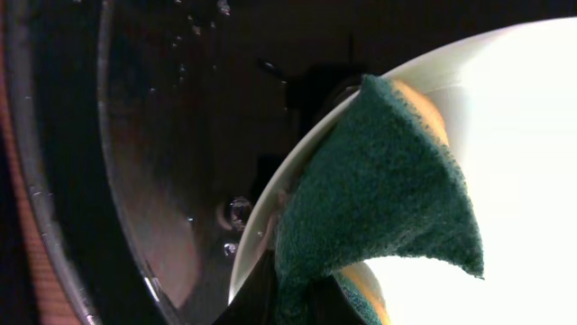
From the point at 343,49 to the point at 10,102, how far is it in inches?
4.63

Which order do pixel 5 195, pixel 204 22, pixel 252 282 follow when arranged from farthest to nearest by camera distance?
1. pixel 5 195
2. pixel 204 22
3. pixel 252 282

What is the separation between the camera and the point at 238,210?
108 millimetres

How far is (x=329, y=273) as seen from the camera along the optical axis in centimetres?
7.6

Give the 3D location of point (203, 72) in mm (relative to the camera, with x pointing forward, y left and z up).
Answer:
(99, 30, 31)

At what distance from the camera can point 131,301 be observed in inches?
4.46

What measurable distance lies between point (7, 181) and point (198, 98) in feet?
0.287

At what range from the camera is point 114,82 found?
0.335 feet

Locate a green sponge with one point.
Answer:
[379,189]

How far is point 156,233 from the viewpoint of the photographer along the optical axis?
4.46 inches

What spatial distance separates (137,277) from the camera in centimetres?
11.4

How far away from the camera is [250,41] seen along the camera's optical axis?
95 mm

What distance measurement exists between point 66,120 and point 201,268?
73 millimetres

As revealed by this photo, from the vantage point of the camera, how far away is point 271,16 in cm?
9.2

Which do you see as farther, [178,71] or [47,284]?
[47,284]

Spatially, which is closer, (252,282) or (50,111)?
(252,282)

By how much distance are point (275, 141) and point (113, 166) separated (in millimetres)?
62

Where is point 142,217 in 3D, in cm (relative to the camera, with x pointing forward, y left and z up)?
(11.2, 5.7, -2.1)
